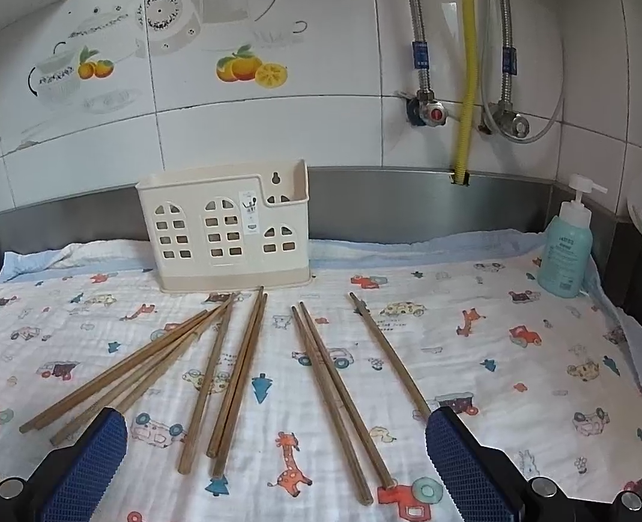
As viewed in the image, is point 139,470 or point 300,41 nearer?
point 139,470

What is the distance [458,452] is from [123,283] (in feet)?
1.59

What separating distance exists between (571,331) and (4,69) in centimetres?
93.1

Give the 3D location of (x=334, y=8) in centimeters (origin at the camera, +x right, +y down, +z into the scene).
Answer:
(3.2, -36.0, 43.7)

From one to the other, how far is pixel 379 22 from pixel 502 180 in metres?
0.30

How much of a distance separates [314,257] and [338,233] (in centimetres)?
6.5

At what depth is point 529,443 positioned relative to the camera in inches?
9.04

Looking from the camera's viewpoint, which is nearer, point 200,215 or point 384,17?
point 200,215

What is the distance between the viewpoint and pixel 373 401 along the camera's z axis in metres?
0.28

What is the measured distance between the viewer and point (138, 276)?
0.47m

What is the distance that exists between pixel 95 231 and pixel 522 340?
627 millimetres

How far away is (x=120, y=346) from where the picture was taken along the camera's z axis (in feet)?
1.11

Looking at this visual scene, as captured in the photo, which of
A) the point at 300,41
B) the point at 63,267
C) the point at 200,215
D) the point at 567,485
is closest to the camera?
the point at 567,485

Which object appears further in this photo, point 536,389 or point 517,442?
point 536,389

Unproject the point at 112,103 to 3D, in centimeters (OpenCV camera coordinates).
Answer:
(-30.9, -25.5, 46.8)

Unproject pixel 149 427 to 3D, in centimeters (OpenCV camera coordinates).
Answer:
(-13.3, 13.0, 24.7)

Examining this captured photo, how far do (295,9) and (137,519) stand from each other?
59.2 centimetres

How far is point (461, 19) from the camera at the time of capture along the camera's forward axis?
0.44m

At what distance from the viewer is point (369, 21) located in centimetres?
44.7

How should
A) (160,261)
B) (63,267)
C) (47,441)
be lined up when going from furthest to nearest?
(63,267) > (160,261) > (47,441)

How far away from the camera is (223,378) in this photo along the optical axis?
0.30m

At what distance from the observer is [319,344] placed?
0.34m

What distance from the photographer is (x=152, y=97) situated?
0.47 metres
